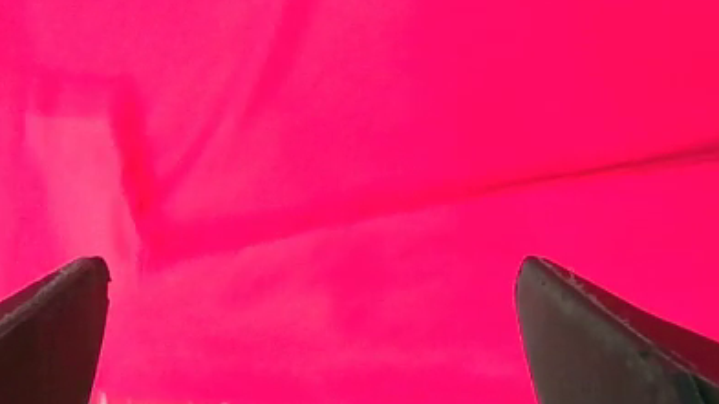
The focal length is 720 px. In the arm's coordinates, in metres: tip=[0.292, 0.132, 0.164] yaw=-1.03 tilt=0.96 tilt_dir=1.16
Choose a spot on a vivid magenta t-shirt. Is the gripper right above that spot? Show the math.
Vivid magenta t-shirt: pixel (458, 11)
Where the gripper would land: (572, 192)
Error right in the image ≈ -0.048 m
Error up in the image ≈ 0.067 m
Image right, in the arm's axes = (cos(yaw), sin(yaw)) = (cos(-1.03), sin(-1.03)) = (0.515, -0.857)
Image up, in the arm's axes = (-sin(yaw), cos(yaw)) = (0.857, 0.515)
Move = error right × image right + error up × image up = -0.048 × (0.515, -0.857) + 0.067 × (0.857, 0.515) = (0.033, 0.076) m
New position = tip + move = (0.292, 0.132) + (0.033, 0.076) = (0.325, 0.208) m
Distance to move = √(0.033² + 0.076²) = 0.083 m
Lined up (within 0.02 m)? 0.083 ≥ 0.02, so no
